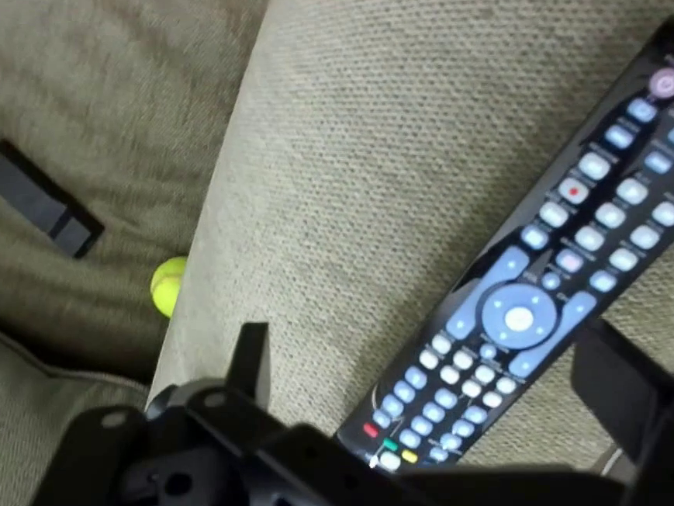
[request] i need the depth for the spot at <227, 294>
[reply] 301 mm
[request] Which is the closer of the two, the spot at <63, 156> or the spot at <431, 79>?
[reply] the spot at <431, 79>
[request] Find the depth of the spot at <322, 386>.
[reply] 270 mm
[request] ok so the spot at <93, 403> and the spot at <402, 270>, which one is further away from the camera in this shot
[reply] the spot at <93, 403>
